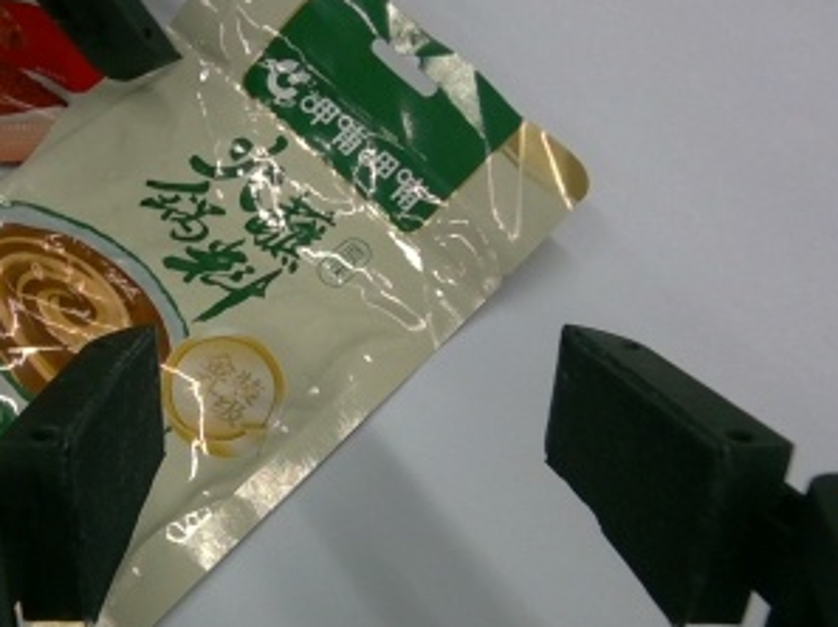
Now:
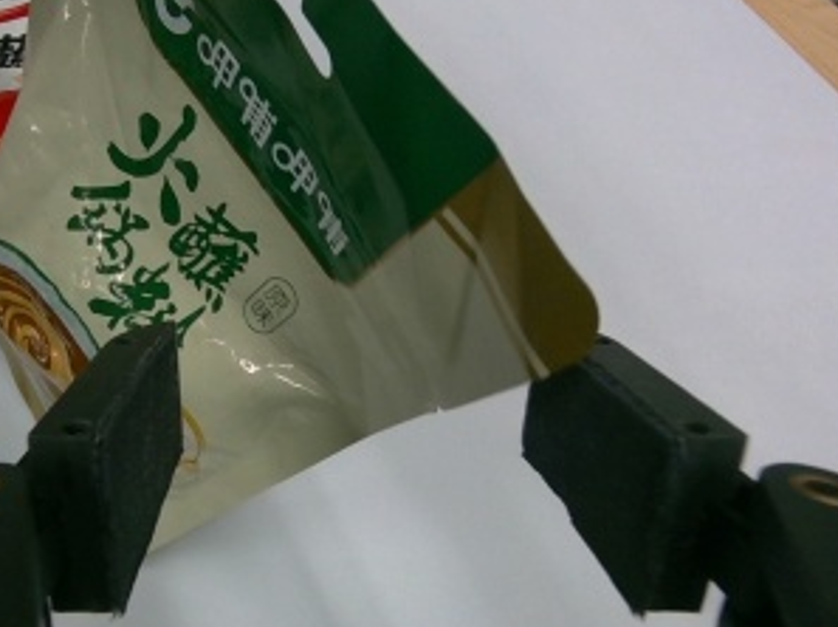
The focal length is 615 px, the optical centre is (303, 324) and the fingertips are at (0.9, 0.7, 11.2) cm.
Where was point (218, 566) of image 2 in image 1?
[261, 570]
